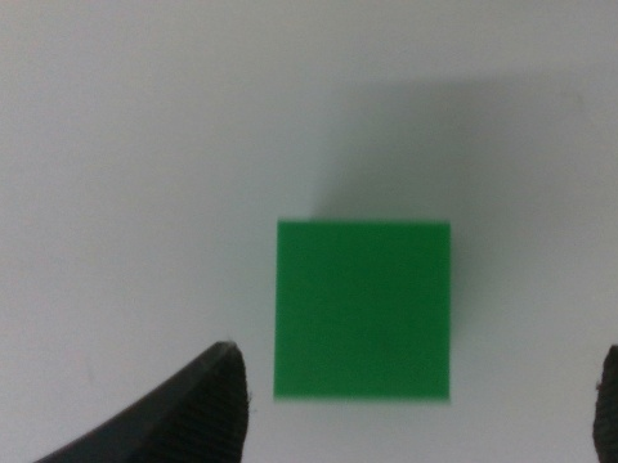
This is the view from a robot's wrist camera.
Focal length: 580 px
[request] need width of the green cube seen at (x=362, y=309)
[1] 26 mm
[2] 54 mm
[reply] 2
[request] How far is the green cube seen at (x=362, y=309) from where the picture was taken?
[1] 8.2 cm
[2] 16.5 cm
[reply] 2
